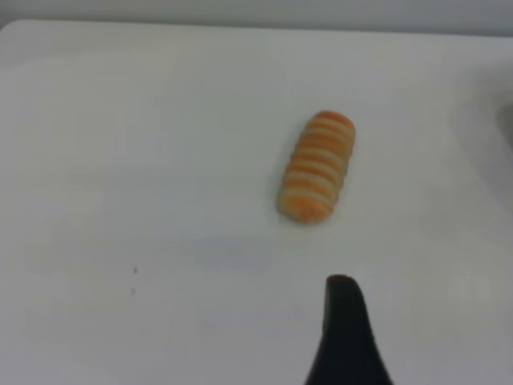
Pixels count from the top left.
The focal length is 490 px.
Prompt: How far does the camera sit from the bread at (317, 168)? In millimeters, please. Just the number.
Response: 523

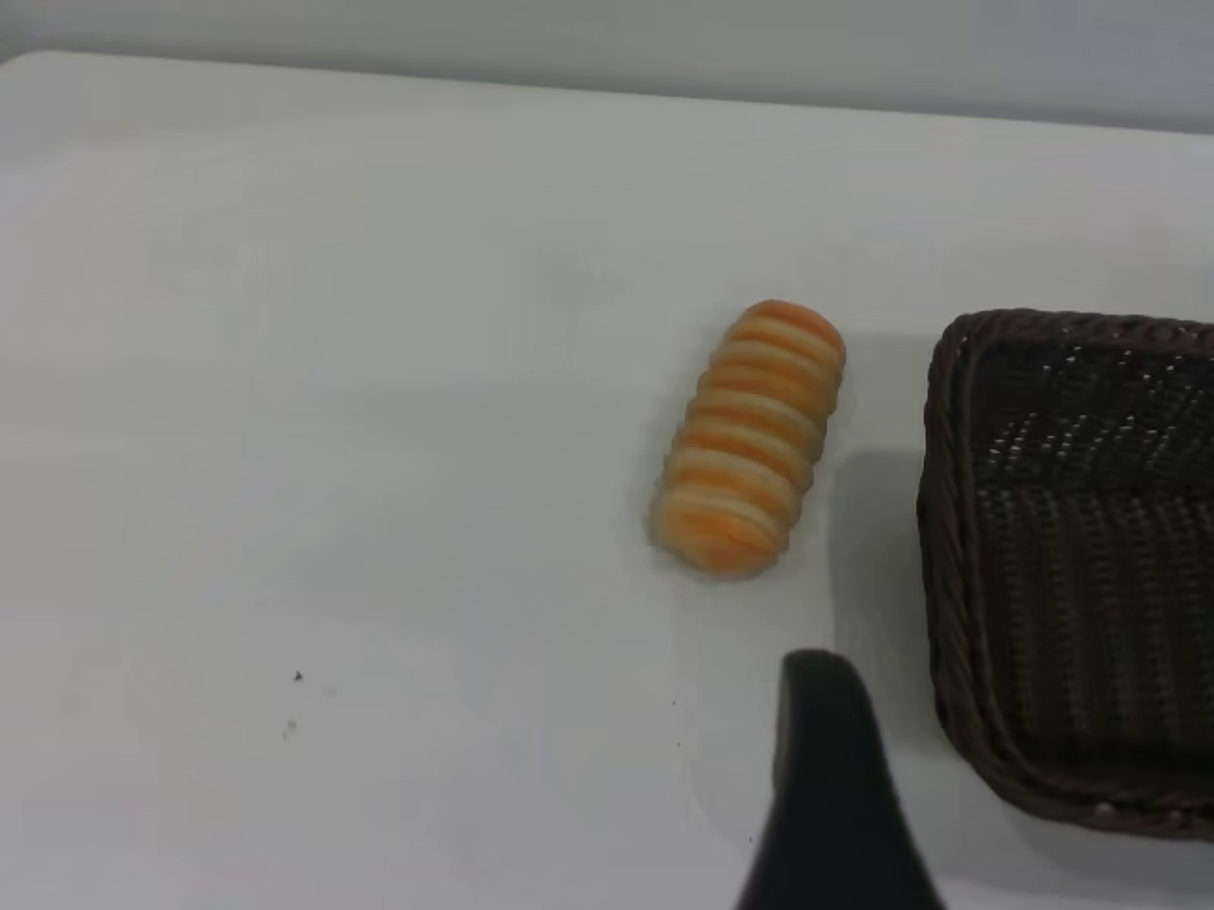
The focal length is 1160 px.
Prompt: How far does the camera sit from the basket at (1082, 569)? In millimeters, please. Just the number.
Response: 528

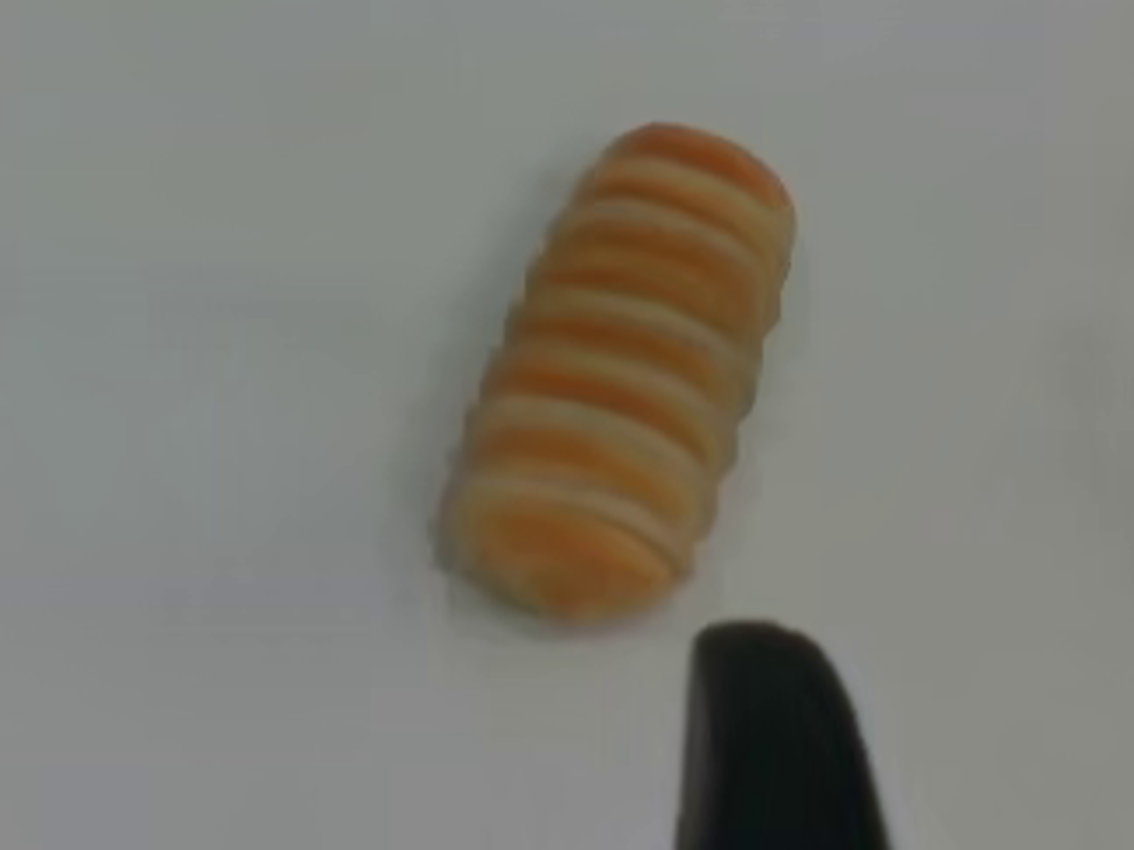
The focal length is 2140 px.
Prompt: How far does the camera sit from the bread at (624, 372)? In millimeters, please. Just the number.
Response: 519

